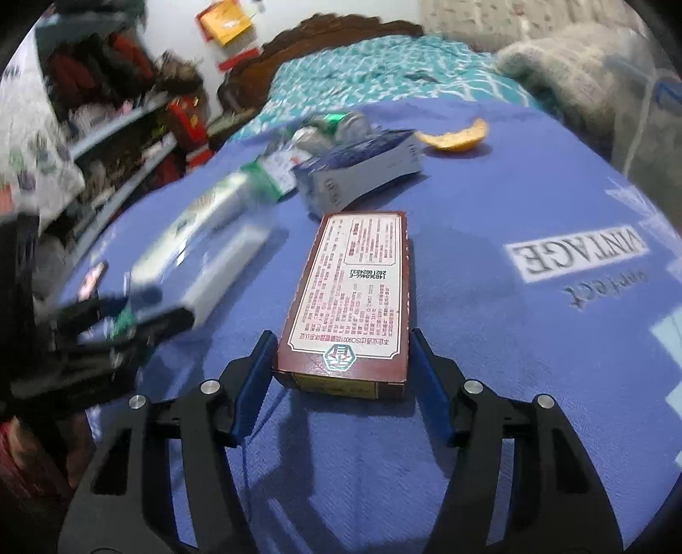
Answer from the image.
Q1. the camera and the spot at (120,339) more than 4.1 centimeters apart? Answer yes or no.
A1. Yes

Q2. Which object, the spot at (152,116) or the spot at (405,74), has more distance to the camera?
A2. The spot at (152,116), it's more distant.

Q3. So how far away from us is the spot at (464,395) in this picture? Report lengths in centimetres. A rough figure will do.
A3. Approximately 7 centimeters.

